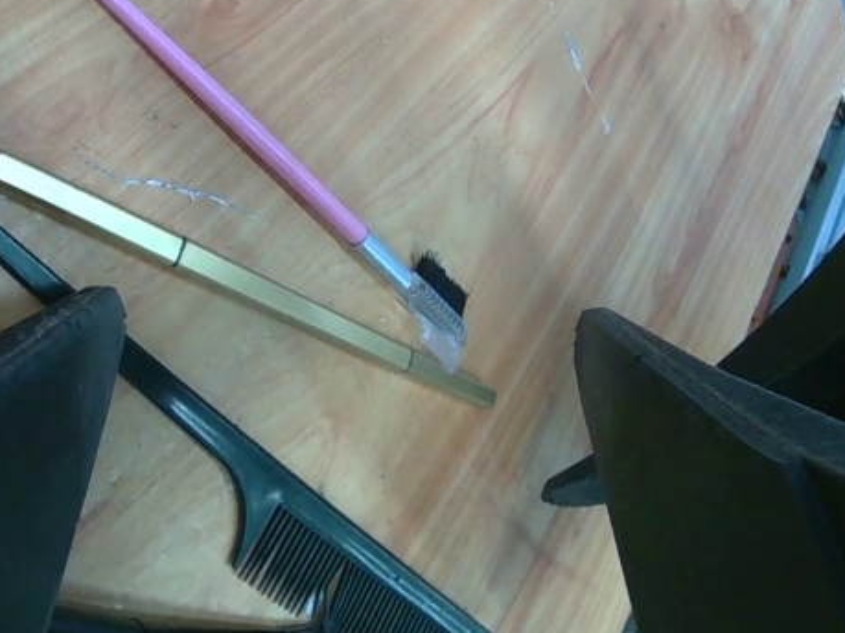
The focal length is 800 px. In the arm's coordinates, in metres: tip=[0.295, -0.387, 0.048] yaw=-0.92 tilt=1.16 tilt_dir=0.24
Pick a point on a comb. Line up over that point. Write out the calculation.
Comb: pixel (304, 558)
Spot straight below the gripper: (235, 313)
Offset right in the picture ≈ 0.024 m
Offset up in the picture ≈ -0.058 m
Picture right, in the arm's axes = (cos(yaw), sin(yaw)) = (cos(-0.92), sin(-0.92)) = (0.606, -0.796)
Picture up, in the arm's axes = (-sin(yaw), cos(yaw)) = (0.796, 0.606)
Move = offset right × picture right + offset up × picture up = 0.024 × (0.606, -0.796) + (-0.058) × (0.796, 0.606) = (-0.032, -0.054) m
Target = tip + move = (0.295, -0.387) + (-0.032, -0.054) = (0.263, -0.441) m
Length of the move = √((-0.032)² + (-0.054)²) = 0.063 m
Lined up to begin with (within 0.02 m)? 0.063 ≥ 0.02, so no
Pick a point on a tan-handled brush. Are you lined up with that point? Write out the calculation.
Tan-handled brush: pixel (23, 179)
Spot straight below the gripper: (235, 313)
Offset right in the picture ≈ -0.051 m
Offset up in the picture ≈ 0.022 m
Picture right, in the arm's axes = (cos(yaw), sin(yaw)) = (cos(-0.92), sin(-0.92)) = (0.606, -0.796)
Picture up, in the arm's axes = (-sin(yaw), cos(yaw)) = (0.796, 0.606)
Move = offset right × picture right + offset up × picture up = -0.051 × (0.606, -0.796) + 0.022 × (0.796, 0.606) = (-0.013, 0.054) m
Target = tip + move = (0.295, -0.387) + (-0.013, 0.054) = (0.282, -0.333) m
Length of the move = √((-0.013)² + 0.054²) = 0.056 m
Lined up (within 0.02 m)? 0.056 ≥ 0.02, so no
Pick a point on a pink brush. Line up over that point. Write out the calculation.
Pink brush: pixel (440, 319)
Spot straight below the gripper: (235, 313)
Offset right in the picture ≈ 0.064 m
Offset up in the picture ≈ -0.001 m
Picture right, in the arm's axes = (cos(yaw), sin(yaw)) = (cos(-0.92), sin(-0.92)) = (0.606, -0.796)
Picture up, in the arm's axes = (-sin(yaw), cos(yaw)) = (0.796, 0.606)
Move = offset right × picture right + offset up × picture up = 0.064 × (0.606, -0.796) + (-0.001) × (0.796, 0.606) = (0.038, -0.052) m
Target = tip + move = (0.295, -0.387) + (0.038, -0.052) = (0.333, -0.439) m
Length of the move = √(0.038² + (-0.052)²) = 0.064 m
Lined up to begin with (within 0.02 m)? 0.064 ≥ 0.02, so no
